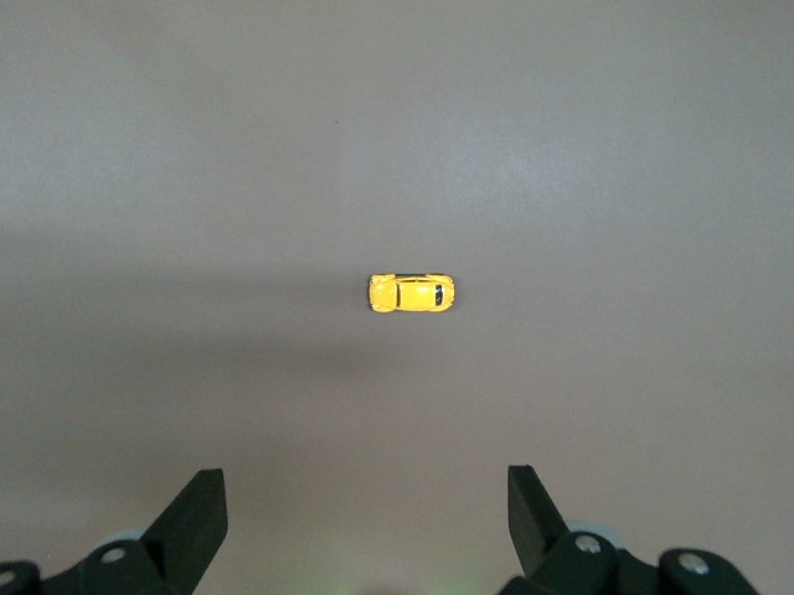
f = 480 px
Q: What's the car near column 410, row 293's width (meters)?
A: About 0.044 meters, judging by the image.
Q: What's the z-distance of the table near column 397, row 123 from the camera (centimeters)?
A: Depth: 58.1 centimeters.
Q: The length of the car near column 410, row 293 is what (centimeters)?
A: Estimated 10.5 centimeters.
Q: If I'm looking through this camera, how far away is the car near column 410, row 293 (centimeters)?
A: 58.7 centimeters or so.
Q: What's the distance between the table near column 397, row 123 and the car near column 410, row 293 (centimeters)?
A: About 20.7 centimeters, straight-line.
